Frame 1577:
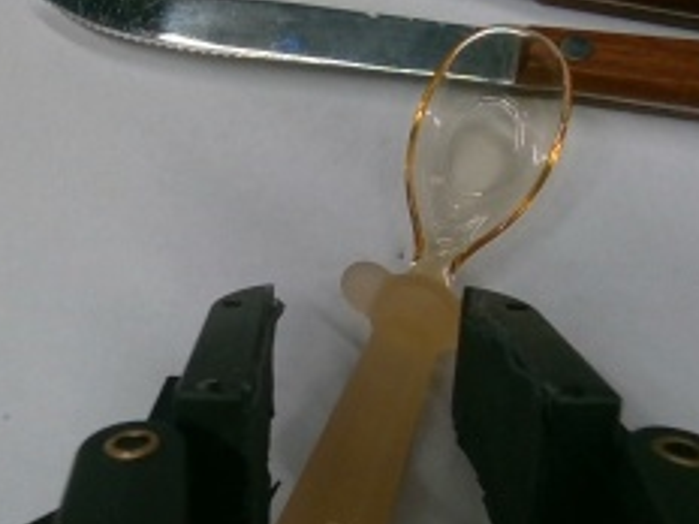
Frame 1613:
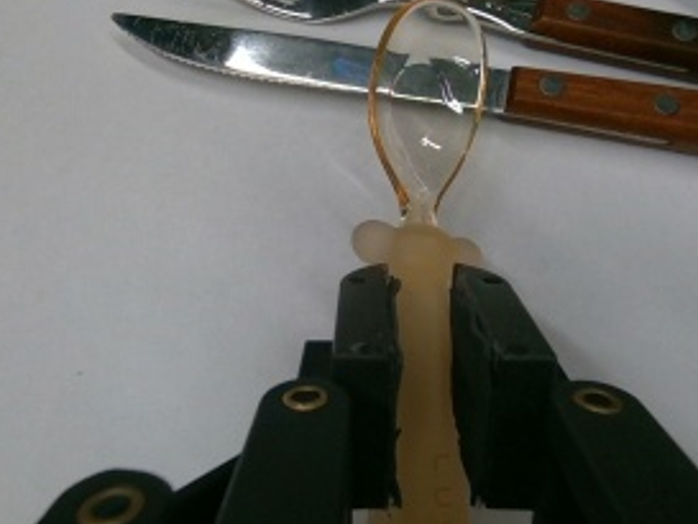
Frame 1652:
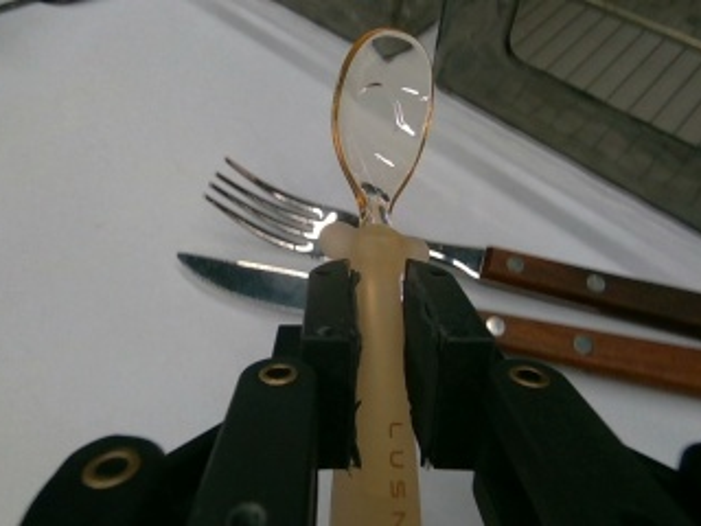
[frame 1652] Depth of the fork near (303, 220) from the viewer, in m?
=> 0.190 meters
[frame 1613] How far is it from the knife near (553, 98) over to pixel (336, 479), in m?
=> 0.111 meters
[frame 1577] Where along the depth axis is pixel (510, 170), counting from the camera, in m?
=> 0.130 meters
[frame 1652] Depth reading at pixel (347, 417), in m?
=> 0.075 meters
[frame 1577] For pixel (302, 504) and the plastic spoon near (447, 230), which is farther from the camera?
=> the plastic spoon near (447, 230)
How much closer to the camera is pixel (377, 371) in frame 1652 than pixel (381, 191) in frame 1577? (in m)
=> 0.042 meters
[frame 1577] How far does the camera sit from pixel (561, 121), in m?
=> 0.133 meters
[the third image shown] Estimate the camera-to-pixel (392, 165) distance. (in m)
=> 0.104 meters
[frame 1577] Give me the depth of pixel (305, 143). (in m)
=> 0.133 meters
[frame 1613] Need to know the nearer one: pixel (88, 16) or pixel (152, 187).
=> pixel (152, 187)
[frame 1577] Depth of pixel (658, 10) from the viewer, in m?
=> 0.143 meters
